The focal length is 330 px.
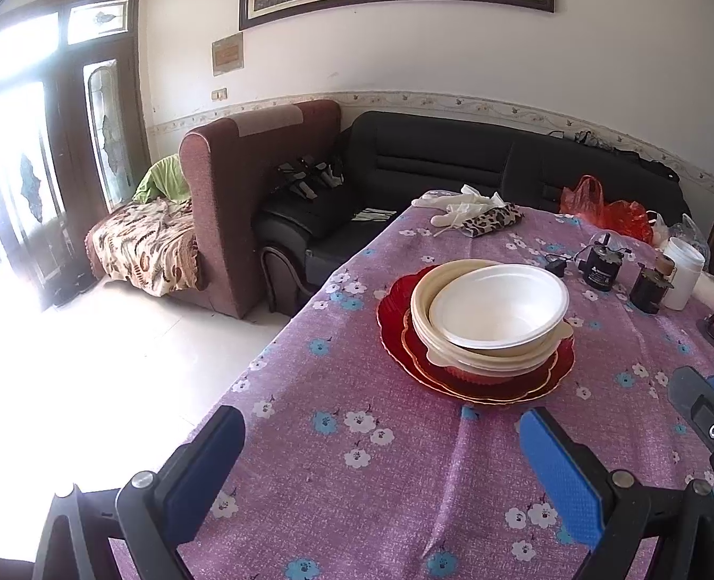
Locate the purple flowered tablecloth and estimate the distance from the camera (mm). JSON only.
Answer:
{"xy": [373, 486], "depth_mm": 218}

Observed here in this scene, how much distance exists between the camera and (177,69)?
198.6cm

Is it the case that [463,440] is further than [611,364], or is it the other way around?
[611,364]

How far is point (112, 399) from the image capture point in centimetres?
112.9

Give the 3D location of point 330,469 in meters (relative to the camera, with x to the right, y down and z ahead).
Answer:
(-0.023, 0.141, 0.230)

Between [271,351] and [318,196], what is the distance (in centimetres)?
115.4

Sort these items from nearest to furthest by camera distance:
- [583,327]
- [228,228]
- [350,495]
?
[350,495]
[583,327]
[228,228]

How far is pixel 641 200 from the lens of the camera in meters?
1.042

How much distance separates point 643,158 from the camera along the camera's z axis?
1.116 metres

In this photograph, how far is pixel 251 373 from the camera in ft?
1.027

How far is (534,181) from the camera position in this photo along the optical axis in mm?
1270

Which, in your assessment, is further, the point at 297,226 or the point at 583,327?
the point at 297,226

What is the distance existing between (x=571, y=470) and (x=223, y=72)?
2691 millimetres

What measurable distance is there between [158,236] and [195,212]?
20.02 inches

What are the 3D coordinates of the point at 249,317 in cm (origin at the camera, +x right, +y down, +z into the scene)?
(-53.6, 13.1, 156.4)

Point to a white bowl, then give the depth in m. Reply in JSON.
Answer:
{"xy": [498, 308], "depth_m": 0.305}

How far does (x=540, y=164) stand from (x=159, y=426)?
6.491 feet

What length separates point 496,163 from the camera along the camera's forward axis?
1.350m

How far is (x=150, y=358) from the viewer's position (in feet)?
4.437
